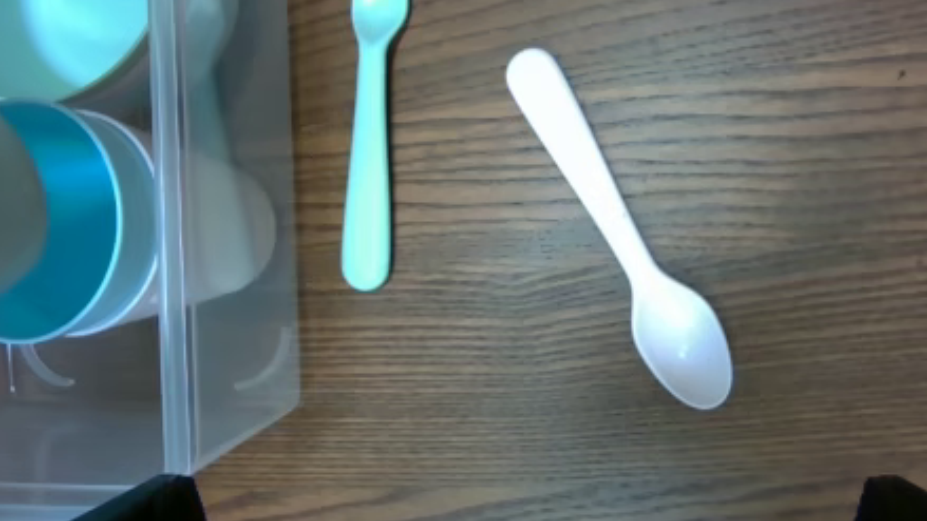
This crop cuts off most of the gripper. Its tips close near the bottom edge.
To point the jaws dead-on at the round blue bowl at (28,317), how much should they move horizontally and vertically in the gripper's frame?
Move the gripper 5.8 inches to the left and 1.1 inches down.
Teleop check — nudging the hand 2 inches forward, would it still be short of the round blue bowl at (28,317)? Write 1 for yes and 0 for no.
1
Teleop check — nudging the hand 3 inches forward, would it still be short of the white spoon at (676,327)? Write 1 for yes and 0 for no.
1
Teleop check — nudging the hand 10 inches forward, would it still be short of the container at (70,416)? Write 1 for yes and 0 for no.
0
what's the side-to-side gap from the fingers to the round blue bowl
5.8 inches to the left.
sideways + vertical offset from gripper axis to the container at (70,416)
Aligning the claw with the container at (70,416) in the tool frame takes 8.6 inches to the left and 5.2 inches down.
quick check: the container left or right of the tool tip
Pretty sure it's left.
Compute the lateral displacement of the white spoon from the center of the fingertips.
From here, 2.4 inches to the right.
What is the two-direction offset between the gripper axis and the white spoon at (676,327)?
The in-plane displacement from the gripper axis to the white spoon at (676,327) amounts to 2.4 inches to the right and 2.4 inches down.
